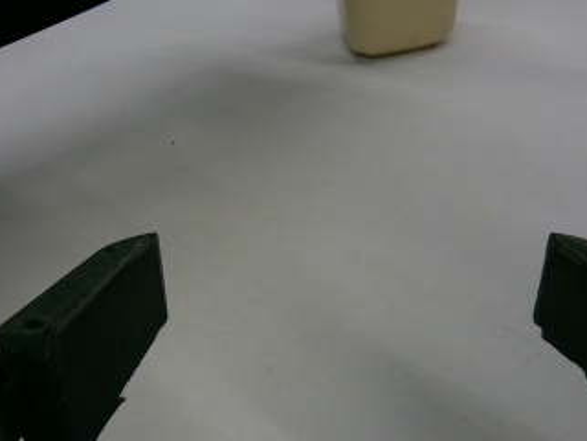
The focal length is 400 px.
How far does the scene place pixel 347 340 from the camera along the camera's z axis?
15.2cm

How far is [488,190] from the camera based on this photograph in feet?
0.627

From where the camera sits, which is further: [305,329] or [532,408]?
[305,329]

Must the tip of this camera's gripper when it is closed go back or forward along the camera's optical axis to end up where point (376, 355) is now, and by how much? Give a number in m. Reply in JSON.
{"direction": "forward", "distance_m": 0.034}

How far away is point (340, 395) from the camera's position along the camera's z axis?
13.9 cm

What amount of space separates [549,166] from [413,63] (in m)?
0.136

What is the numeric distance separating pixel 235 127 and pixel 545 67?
211 millimetres

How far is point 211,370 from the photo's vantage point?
15.5 cm

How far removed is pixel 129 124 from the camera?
0.991 ft

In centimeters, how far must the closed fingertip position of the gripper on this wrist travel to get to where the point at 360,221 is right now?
8.3

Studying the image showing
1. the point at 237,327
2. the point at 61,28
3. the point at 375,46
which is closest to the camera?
the point at 237,327

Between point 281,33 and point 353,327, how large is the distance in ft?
0.999

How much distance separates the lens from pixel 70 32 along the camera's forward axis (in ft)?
1.604

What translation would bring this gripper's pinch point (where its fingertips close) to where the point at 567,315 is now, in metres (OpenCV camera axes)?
(0.043, 0.013, -0.032)

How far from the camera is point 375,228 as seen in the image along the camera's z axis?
0.188 metres

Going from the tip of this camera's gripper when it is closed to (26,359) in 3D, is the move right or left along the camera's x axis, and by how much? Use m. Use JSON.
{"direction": "left", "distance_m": 0.053}

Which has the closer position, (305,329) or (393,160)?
(305,329)

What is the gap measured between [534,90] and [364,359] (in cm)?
20.3

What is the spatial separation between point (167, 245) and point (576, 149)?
0.217 meters

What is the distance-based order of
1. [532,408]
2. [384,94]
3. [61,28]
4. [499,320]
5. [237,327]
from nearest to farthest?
[532,408] → [499,320] → [237,327] → [384,94] → [61,28]

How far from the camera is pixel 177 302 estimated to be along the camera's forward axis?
0.593 ft

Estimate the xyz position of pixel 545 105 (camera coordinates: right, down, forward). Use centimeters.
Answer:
(15.0, -6.8, 22.8)

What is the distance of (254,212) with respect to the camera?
0.694 feet

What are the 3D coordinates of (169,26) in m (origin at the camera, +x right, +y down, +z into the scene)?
(-0.134, -0.211, 0.439)

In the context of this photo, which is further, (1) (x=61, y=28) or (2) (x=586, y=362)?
(1) (x=61, y=28)

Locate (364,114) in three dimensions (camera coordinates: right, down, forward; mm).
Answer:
(46, -68, 255)

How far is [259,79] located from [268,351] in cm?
22.7
